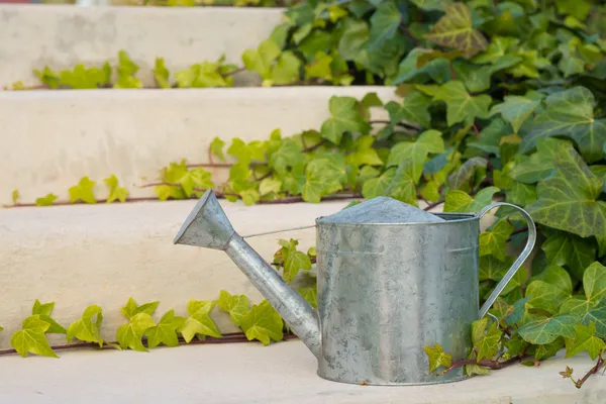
Q: Tell me if the watering can base is beyond 0.54 m from the camera. (Y/N)
A: Y
Q: I'm wondering how far the watering can handle @ (516, 262) is from the watering can spout @ (251, 265).
A: 0.3 m
Q: depth of the watering can spout
A: 1.4 m
Q: Check which of the spot at pixel (276, 336) and the watering can @ (374, 287) is farther from the camera.
A: The spot at pixel (276, 336)
Q: At what distance from the camera does the spot at pixel (153, 224) appear?
A: 1.6 m
Q: How far back from the lens is the green leaf @ (570, 197)?
A: 1.5 m
Q: Which is farther away in this picture, the spot at pixel (457, 133) or the spot at pixel (195, 323)?
A: The spot at pixel (457, 133)
